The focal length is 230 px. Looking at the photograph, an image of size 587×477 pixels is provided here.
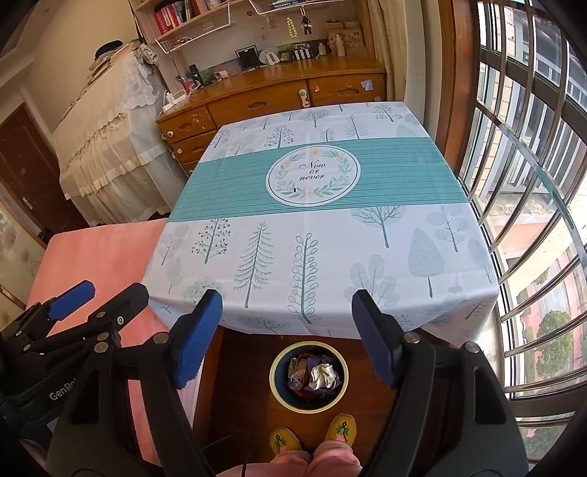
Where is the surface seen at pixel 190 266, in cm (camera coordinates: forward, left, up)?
(42.5, 19.4, -6.9)

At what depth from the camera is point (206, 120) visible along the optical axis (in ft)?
3.318

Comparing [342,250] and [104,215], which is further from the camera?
[104,215]

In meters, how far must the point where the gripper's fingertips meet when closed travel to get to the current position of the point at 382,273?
0.245

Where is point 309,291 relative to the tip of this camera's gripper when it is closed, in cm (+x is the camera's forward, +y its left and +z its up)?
(20.9, -3.3, -5.5)

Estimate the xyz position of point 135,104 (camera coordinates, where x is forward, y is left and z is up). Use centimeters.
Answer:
(94.3, 89.1, 75.2)

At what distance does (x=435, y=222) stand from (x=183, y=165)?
1364mm

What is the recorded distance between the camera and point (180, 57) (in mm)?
1011

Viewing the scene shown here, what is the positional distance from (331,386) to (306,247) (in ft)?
1.671

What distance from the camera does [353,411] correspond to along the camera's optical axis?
67.0 cm

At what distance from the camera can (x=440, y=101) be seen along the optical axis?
585 mm

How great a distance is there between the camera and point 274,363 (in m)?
0.612

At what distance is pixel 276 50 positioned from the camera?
1034mm

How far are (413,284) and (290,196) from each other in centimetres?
29.5

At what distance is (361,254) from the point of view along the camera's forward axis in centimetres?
35.3

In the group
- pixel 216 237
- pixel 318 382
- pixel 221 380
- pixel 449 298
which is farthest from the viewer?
pixel 221 380

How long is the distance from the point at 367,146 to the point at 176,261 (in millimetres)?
528

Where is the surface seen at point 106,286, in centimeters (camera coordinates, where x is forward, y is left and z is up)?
(62.6, 67.1, -20.3)

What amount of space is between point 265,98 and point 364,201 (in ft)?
2.527

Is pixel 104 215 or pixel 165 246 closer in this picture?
pixel 165 246

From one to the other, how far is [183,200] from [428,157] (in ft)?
2.105

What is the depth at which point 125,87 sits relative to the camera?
0.852 metres

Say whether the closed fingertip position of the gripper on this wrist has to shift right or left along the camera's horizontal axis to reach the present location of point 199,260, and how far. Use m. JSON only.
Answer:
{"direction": "left", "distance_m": 0.177}

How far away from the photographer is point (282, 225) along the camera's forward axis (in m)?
0.431

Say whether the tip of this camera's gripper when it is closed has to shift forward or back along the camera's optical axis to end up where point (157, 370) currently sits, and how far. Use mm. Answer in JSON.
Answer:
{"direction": "back", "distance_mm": 73}

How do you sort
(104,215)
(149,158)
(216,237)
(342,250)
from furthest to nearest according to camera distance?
1. (104,215)
2. (149,158)
3. (216,237)
4. (342,250)

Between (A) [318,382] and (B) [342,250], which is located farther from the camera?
(A) [318,382]
